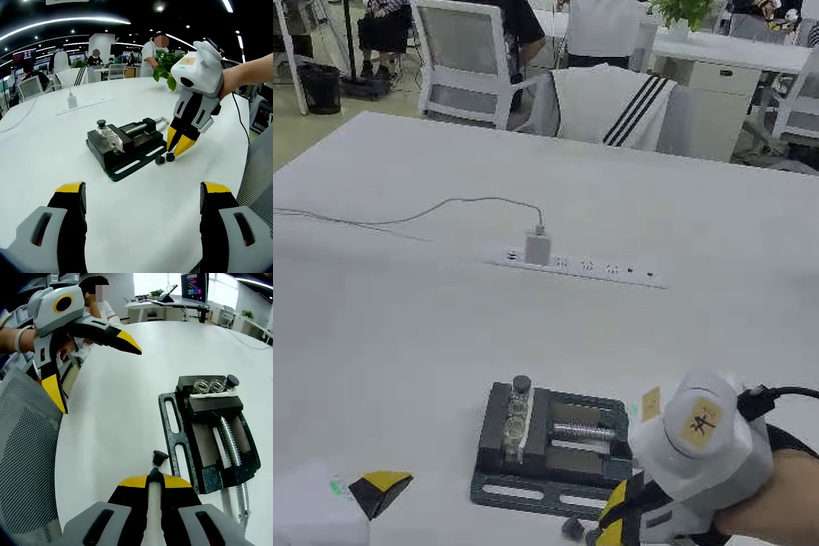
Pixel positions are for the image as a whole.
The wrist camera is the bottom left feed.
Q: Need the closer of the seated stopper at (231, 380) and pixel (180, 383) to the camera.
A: The closer one is the seated stopper at (231, 380).
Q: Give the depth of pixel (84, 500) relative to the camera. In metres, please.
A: 0.117 m.
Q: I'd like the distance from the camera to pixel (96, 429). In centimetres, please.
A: Roughly 17.6 cm from the viewpoint.
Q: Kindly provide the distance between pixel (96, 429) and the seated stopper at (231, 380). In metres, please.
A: ~0.200 m
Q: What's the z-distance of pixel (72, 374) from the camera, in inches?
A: Its depth is about 64.1 in.
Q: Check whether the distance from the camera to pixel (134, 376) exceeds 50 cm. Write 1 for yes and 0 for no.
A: 0
